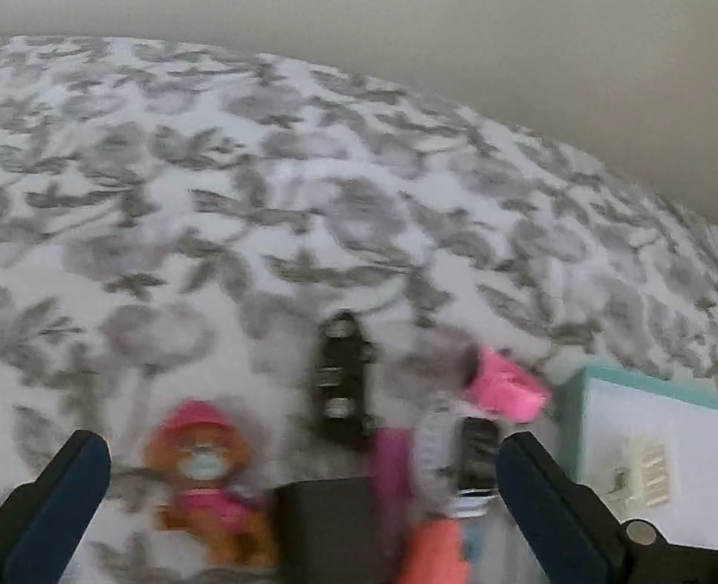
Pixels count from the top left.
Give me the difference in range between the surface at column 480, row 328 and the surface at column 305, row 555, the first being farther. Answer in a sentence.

My estimate is 12.1 cm.

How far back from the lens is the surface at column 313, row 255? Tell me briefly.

Looks like 29.3 cm.

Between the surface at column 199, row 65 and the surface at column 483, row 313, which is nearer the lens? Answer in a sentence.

The surface at column 483, row 313 is the nearer one.

